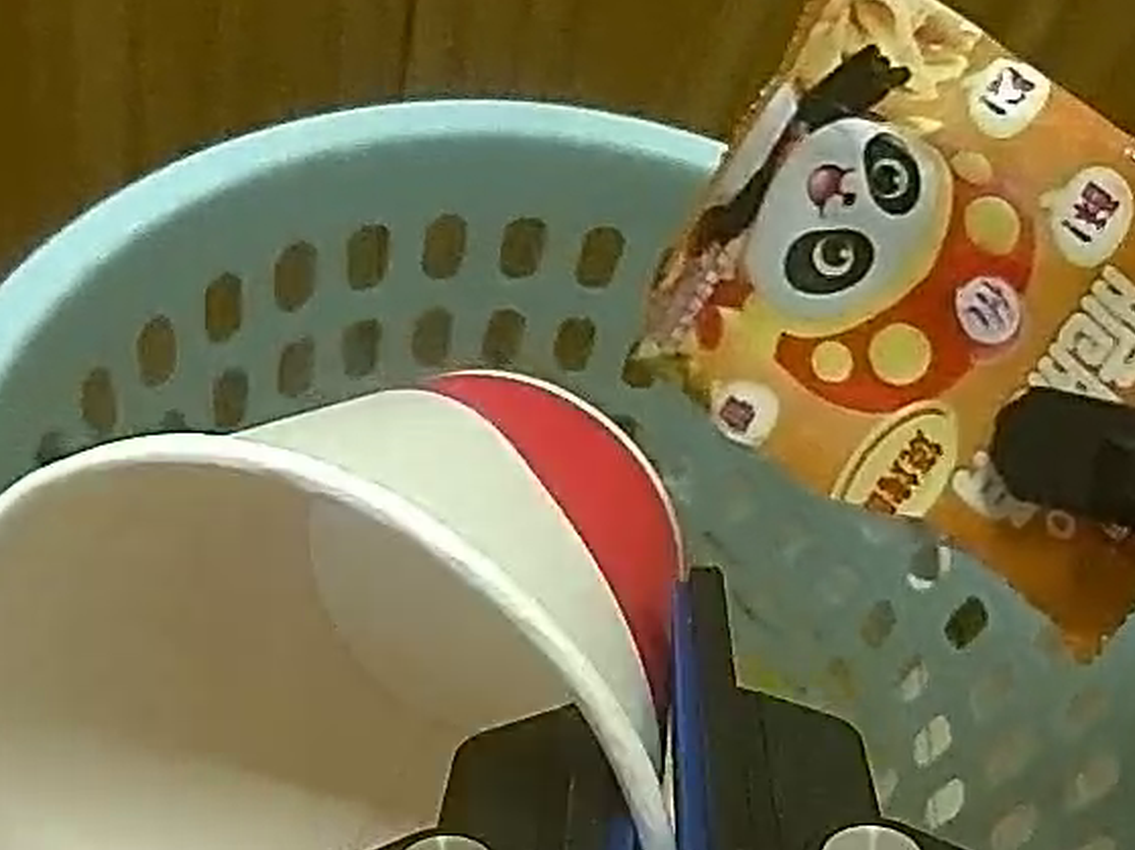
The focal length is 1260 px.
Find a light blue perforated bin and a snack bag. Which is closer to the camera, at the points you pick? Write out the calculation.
Light blue perforated bin: at (308, 261), depth ≈ 29.7 cm
Snack bag: at (928, 234), depth ≈ 20.5 cm
Comparison: 20.5 < 29.7
Closer to the camera: snack bag
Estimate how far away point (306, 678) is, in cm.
13.5
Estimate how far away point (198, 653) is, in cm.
12.4
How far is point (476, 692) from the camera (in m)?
0.138
